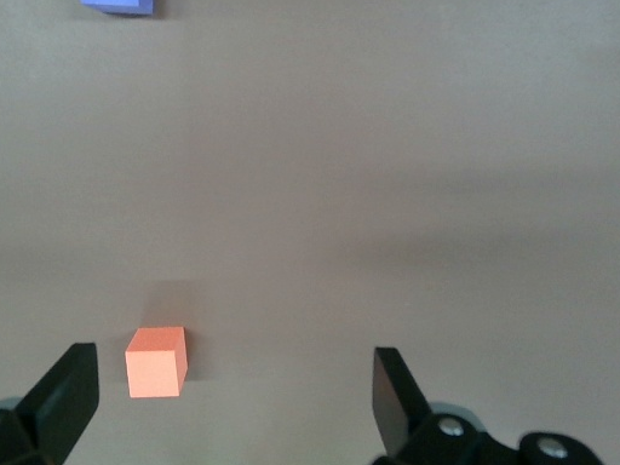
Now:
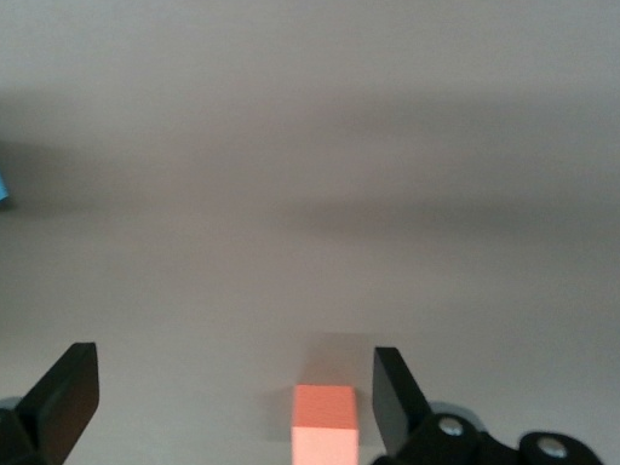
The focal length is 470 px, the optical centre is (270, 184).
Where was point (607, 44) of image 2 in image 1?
[327, 51]
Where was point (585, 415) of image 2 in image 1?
[365, 338]
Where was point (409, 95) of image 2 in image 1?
[198, 89]
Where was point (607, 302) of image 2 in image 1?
[363, 242]
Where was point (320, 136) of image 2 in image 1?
[137, 121]
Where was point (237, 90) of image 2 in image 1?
[74, 88]
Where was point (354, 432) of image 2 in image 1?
[174, 352]
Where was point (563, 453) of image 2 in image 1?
on the gripper
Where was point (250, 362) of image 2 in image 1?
[100, 309]
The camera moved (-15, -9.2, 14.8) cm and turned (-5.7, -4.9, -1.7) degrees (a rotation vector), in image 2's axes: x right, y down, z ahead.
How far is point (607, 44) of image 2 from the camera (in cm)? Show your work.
In image 1: (327, 51)
Lens distortion: small
With the camera's turn undone = (327, 51) rotated by (5.7, 4.9, 1.7) degrees = (376, -1)
Disparity in x = 376 - 607 = -231 px
Pixels from centre = 376 - 270 = 106 px
Depth = (focal length * move right - pixels from centre * move ahead) / disparity = (470 * (-15) - 106 * 14.8) / (-231) = (-7050 - 1568.8) / (-231) = -8618.8 / (-231) = 37.3 cm
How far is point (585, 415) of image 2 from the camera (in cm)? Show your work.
In image 1: (365, 338)
Lens distortion: small
With the camera's turn undone = (365, 338) rotated by (5.7, 4.9, 1.7) degrees = (401, 294)
Disparity in x = 401 - 585 = -184 px
Pixels from centre = 401 - 270 = 131 px
Depth = (focal length * move right - pixels from centre * move ahead) / disparity = (470 * (-15) - 131 * 14.8) / (-184) = (-7050 - 1938.8) / (-184) = -8988.8 / (-184) = 48.9 cm
